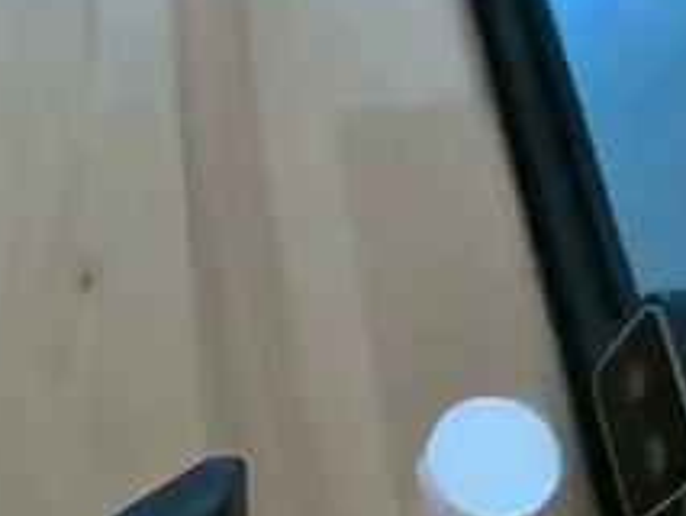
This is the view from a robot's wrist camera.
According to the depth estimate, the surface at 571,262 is 31 centimeters from the camera.
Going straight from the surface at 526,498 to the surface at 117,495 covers 11 centimeters.
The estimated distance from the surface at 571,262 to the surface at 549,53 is 8 centimeters.
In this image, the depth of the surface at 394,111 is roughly 34 centimeters.
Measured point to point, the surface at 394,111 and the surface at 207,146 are 6 centimeters apart.
